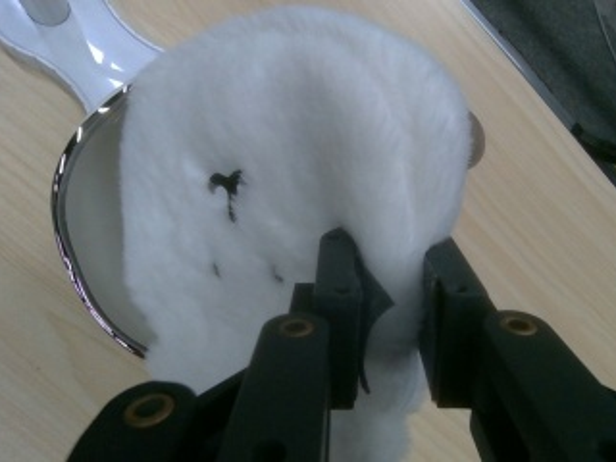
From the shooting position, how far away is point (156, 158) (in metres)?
0.135

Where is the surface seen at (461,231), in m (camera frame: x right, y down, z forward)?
(0.112, 0.001, 0.298)

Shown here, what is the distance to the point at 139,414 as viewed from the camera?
5.7cm

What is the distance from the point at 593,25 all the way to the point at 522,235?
4.350 feet

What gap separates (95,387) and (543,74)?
1327 mm

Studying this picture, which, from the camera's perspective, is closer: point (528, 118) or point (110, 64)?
point (110, 64)

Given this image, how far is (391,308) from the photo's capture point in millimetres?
92

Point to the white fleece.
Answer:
(293, 181)

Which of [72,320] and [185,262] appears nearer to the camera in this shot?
[185,262]

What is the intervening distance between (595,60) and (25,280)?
4.988 feet

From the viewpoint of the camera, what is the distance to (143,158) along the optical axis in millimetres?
140

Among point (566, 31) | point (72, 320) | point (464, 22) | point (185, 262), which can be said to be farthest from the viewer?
point (566, 31)

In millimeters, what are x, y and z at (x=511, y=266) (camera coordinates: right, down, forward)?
(155, 27, 307)

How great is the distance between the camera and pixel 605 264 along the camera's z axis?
33.1 centimetres

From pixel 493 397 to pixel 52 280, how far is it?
236 millimetres

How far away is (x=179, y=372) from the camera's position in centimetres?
15.1

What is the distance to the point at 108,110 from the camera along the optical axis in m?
0.153

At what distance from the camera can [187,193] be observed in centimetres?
12.9
